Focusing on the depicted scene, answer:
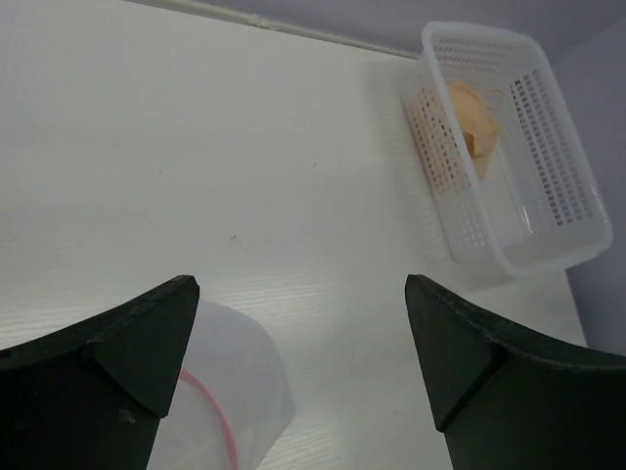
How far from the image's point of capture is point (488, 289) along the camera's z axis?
1.848ft

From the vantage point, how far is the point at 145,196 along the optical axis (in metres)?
0.38

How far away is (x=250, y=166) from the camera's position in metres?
0.44

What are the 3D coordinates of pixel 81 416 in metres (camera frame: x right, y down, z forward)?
(-0.048, 0.036, 0.078)

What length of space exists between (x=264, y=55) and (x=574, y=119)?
1.860 ft

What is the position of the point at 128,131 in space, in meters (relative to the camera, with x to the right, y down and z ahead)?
(-0.192, -0.112, 0.390)

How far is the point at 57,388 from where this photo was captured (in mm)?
71

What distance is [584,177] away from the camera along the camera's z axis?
0.57 metres

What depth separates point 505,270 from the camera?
0.44 m

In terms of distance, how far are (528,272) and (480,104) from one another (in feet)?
0.92

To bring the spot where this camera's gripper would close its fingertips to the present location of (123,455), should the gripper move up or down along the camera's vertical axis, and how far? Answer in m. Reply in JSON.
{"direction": "down", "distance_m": 0.037}

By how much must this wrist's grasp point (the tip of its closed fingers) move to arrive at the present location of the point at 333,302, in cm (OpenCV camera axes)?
(2.6, 5.5, 29.5)

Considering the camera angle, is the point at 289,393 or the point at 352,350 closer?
the point at 289,393

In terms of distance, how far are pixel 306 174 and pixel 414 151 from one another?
0.627 ft

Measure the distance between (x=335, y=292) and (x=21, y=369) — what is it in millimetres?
393

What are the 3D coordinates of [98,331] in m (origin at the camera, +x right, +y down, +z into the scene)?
(-0.051, 0.021, 0.090)

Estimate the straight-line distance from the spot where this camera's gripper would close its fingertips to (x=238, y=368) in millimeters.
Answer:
264

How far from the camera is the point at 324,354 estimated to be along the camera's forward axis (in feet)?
1.39

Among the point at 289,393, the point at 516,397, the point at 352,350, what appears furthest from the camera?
the point at 352,350

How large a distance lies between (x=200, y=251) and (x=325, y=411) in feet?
0.70

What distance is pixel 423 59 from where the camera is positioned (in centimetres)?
50.3

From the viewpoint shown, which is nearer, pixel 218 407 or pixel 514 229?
pixel 218 407

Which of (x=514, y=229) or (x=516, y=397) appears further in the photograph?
(x=514, y=229)

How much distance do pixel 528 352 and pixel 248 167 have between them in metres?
0.40

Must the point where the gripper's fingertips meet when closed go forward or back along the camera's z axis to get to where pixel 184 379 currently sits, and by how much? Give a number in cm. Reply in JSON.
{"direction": "forward", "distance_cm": 20.5}

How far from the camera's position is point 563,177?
594mm

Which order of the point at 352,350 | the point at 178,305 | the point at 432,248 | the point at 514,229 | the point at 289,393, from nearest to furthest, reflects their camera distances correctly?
the point at 178,305 → the point at 289,393 → the point at 352,350 → the point at 432,248 → the point at 514,229
